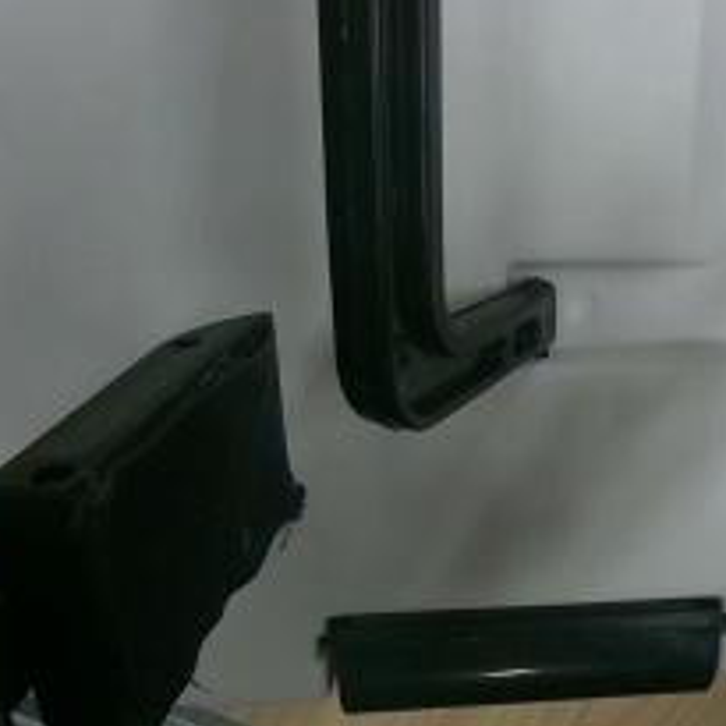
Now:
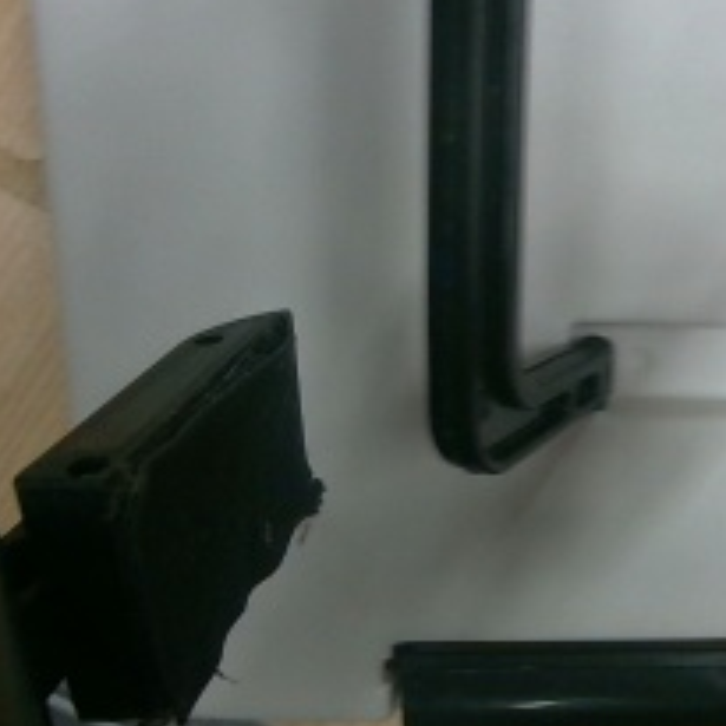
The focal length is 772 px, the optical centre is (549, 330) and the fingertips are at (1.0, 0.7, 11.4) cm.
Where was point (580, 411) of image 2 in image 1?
[520, 359]
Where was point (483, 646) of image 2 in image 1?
[422, 616]
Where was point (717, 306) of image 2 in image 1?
[666, 245]
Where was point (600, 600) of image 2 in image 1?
[548, 563]
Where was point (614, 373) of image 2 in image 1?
[557, 318]
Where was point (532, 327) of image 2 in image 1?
[457, 269]
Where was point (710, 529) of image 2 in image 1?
[666, 484]
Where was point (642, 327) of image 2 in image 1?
[586, 268]
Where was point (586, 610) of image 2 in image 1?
[533, 575]
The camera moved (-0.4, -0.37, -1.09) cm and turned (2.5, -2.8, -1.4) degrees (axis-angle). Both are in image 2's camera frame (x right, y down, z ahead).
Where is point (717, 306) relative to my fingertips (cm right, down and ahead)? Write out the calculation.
Match in image 1: (666, 245)
Lens distortion: small
With the camera's turn undone = (666, 245) rotated by (-2.5, 2.8, 1.4) degrees = (706, 282)
Parallax in y = 282 - 306 = -24 px
Pixels from centre = 282 - 330 = -48 px
Depth = (focal length × move down - pixels from centre × move ahead) / parallax = (772 × (-0.37) - (-48) × (-1.09)) / (-24) = (-285.64 - 52.32) / (-24) = -337.96 / (-24) = 14.1 cm
Right of the camera = (x - centre x) × depth / focal length = (717 - 549) × 14.1 / 772 = 3.1 cm
Down from the camera = (y - centre y) × depth / focal length = (306 - 330) × 14.1 / 772 = -0.4 cm
Offset = (right, down, depth) - fingertips = (3.1, -0.4, 14.1) - (1.0, 0.7, 11.4) = (2.1, -1.1, 2.7) cm
Between the fingers? no
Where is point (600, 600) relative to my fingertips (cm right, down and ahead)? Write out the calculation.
Match in image 1: (548, 563)
Lens distortion: small
With the camera's turn undone = (548, 563) rotated by (-2.5, 2.8, 1.4) degrees = (580, 601)
Parallax in x = 580 - 600 = -20 px
Pixels from centre = 580 - 549 = 31 px
Depth = (focal length × move right - pixels from centre × move ahead) / parallax = (772 × (-0.4) - 31 × (-1.09)) / (-20) = (-308.8 - (-33.79)) / (-20) = -275.01 / (-20) = 13.8 cm
Right of the camera = (x - centre x) × depth / focal length = (600 - 549) × 13.8 / 772 = 0.9 cm
Down from the camera = (y - centre y) × depth / focal length = (600 - 330) × 13.8 / 772 = 4.8 cm
Offset = (right, down, depth) - fingertips = (0.9, 4.8, 13.8) - (1.0, 0.7, 11.4) = (-0.1, 4.1, 2.4) cm
Between the fingers? no
